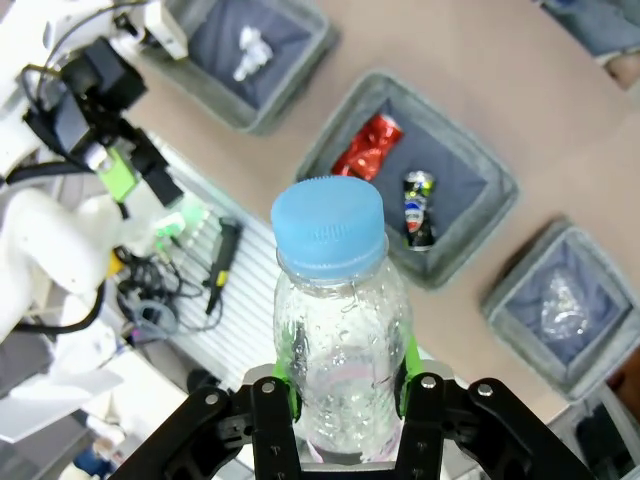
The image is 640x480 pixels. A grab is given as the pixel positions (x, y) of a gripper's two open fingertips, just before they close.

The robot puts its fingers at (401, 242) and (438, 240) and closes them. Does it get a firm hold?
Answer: No

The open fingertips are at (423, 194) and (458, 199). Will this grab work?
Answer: No

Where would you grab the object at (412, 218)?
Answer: [[399, 208], [437, 208]]

